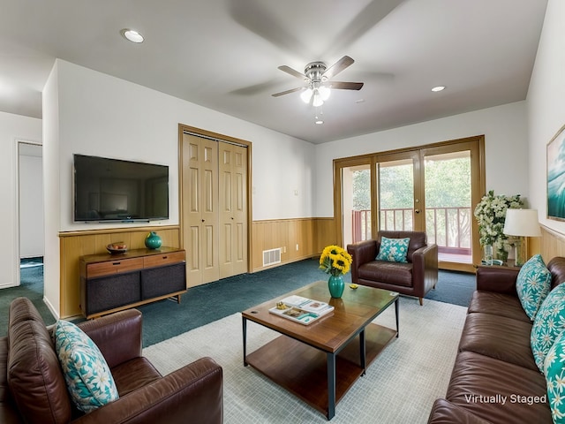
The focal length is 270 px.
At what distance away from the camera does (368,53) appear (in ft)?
8.88

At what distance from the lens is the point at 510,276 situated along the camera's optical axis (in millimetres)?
2270

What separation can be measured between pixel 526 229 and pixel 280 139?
407 cm

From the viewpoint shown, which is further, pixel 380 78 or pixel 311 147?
pixel 311 147

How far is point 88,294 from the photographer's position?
8.50 ft

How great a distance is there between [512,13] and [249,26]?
7.06 ft

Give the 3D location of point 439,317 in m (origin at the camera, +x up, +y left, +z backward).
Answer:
(-1.10, -1.63, -2.79)

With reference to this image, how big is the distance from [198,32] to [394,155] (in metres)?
4.09

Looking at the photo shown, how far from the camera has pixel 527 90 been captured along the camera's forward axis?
359 cm

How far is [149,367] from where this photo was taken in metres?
1.39

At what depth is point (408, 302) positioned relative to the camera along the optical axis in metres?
3.21

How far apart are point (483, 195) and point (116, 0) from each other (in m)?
5.20

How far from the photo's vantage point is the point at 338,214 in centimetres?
603

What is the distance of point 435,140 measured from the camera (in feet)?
15.5

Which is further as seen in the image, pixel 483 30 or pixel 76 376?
pixel 483 30

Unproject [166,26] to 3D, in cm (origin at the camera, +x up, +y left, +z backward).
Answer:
(158, 99, -230)

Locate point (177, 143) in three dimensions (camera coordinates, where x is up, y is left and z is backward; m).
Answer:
(0.96, 1.46, -3.75)

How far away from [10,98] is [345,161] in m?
5.57

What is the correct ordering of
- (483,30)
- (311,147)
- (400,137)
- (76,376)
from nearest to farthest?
(76,376) → (483,30) → (400,137) → (311,147)

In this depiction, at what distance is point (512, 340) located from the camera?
147cm

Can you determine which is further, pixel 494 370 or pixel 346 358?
pixel 346 358

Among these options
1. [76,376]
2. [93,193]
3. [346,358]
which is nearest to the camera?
[76,376]

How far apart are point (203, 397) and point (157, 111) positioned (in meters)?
3.51
